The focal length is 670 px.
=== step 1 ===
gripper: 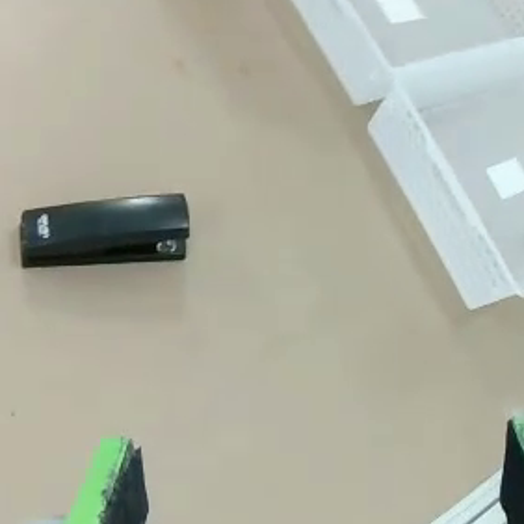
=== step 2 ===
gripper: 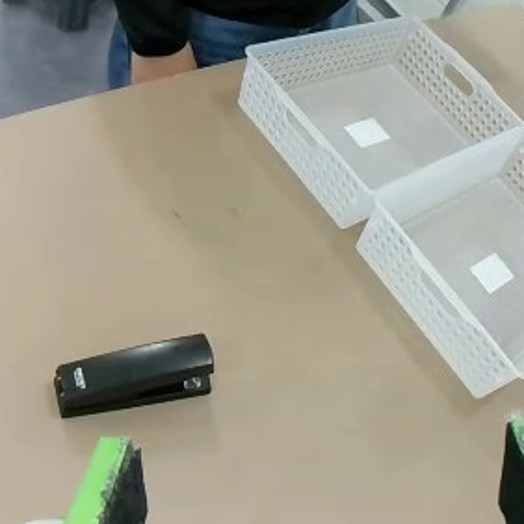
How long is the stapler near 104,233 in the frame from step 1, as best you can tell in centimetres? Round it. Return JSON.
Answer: {"result_cm": 11}
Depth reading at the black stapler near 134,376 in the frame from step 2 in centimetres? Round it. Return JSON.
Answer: {"result_cm": 46}
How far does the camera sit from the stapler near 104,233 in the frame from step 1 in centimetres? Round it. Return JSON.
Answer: {"result_cm": 43}
